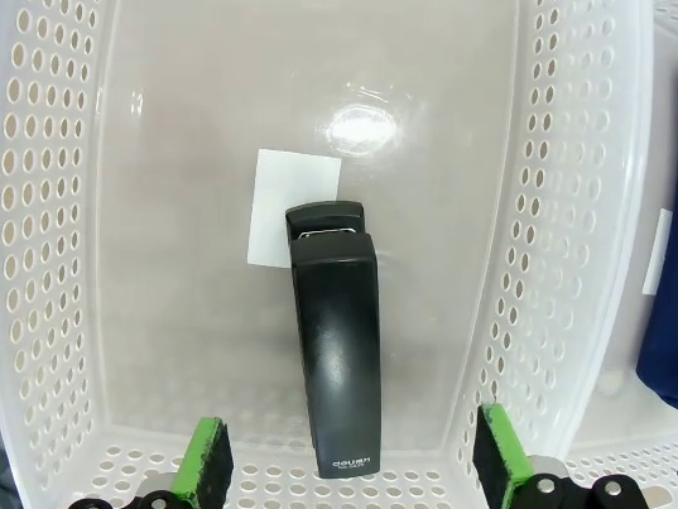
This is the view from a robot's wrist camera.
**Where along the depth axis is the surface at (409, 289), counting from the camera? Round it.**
21 cm

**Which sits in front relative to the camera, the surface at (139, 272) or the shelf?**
not in this picture

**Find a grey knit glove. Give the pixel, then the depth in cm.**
grey knit glove not visible

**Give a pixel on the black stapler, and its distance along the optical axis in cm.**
(332, 342), 15 cm

